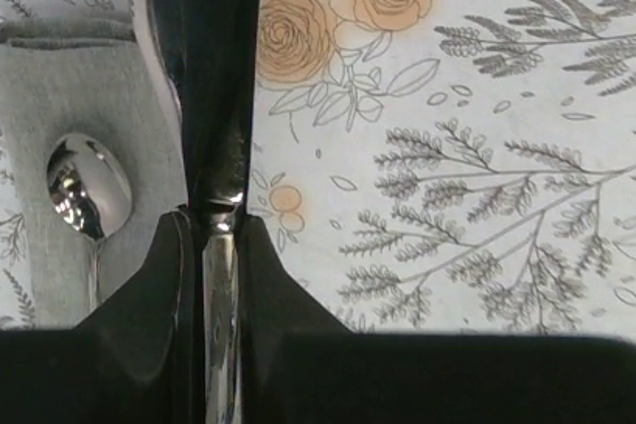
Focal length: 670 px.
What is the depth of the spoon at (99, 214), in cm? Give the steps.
Actual span ≈ 2.8 cm
Edges: (70, 225), (133, 203)
Span in pixels = √((133 - 70)² + (225 - 203)²) = 67 px
Distance from the camera = focal length × actual span / span in pixels = 670 × 2.8 / 67 = 28.0 cm
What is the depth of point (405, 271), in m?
0.257
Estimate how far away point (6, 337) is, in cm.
3.4
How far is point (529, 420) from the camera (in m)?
0.031
